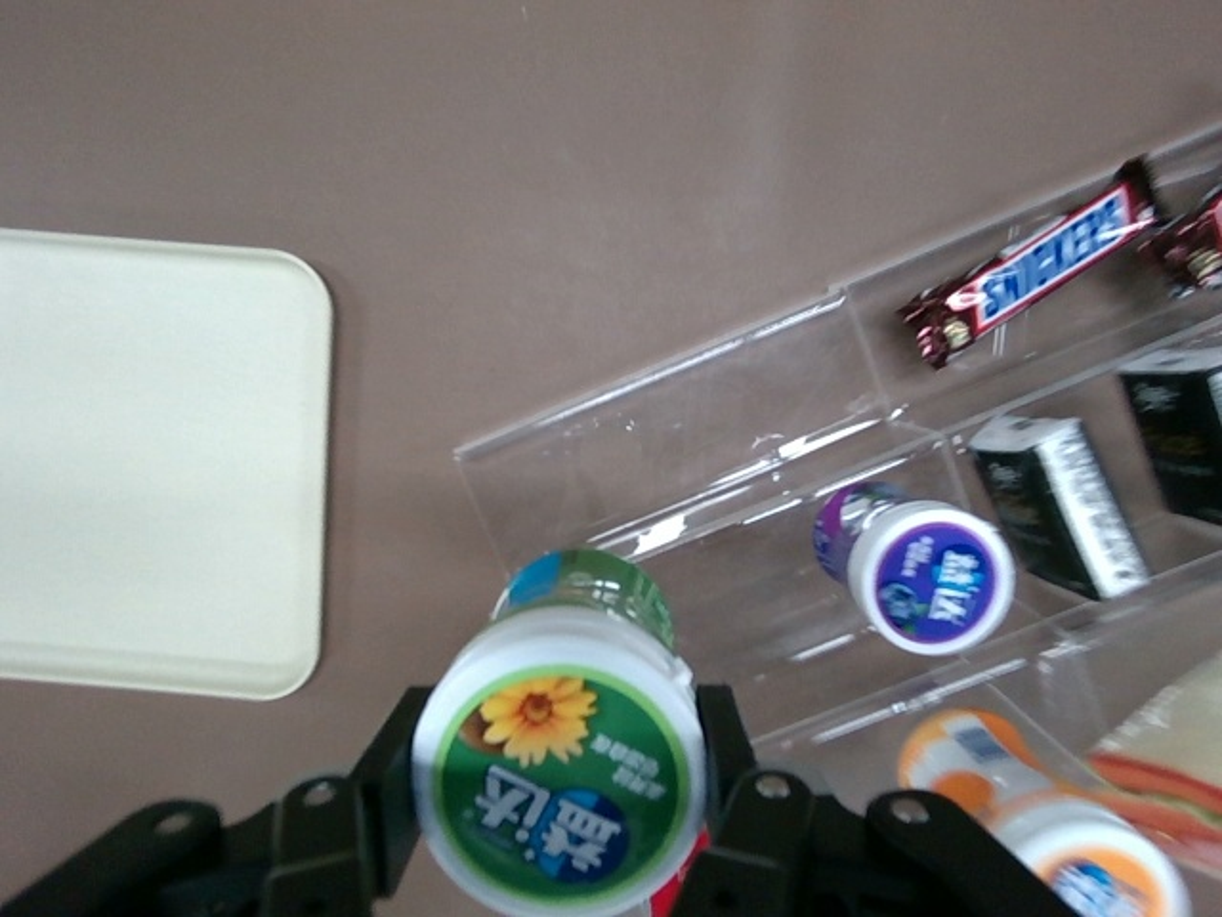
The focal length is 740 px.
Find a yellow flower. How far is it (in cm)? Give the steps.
Pixel: (537, 715)
Edges: (487, 728), (592, 714)
Apparent size = √((592 − 487)² + (728 − 714)²) = 106 px
True size ≈ 1.9 cm
Depth = focal length × true size ÷ apparent size = 740 × 1.9 ÷ 106 = 13.3 cm
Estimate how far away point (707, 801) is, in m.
0.127
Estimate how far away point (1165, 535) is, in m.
0.411
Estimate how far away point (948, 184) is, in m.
0.413
